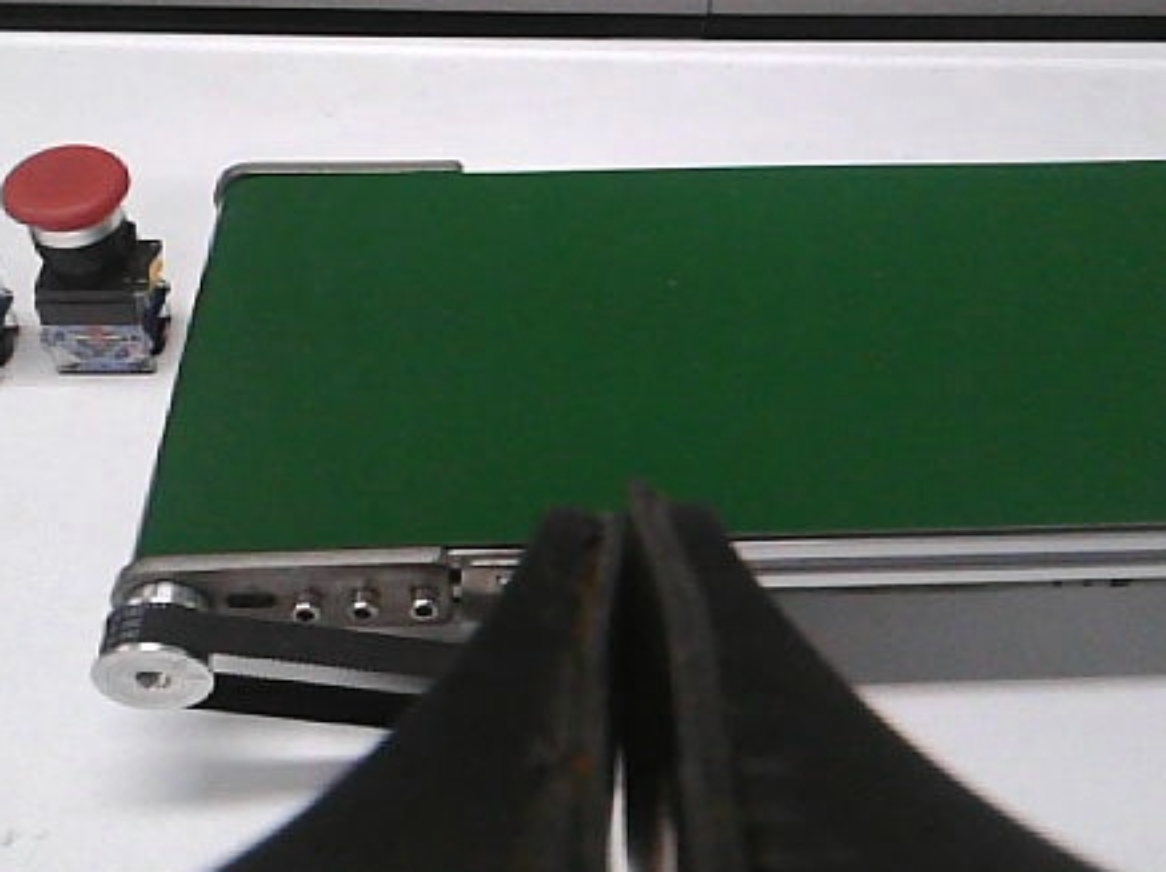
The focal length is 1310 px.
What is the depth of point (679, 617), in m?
0.095
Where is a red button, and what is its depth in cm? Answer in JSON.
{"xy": [65, 190], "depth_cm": 41.5}
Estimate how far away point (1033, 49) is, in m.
0.621
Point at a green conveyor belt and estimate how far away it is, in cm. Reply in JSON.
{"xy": [433, 358], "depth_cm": 37.3}
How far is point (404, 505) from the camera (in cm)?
33.5
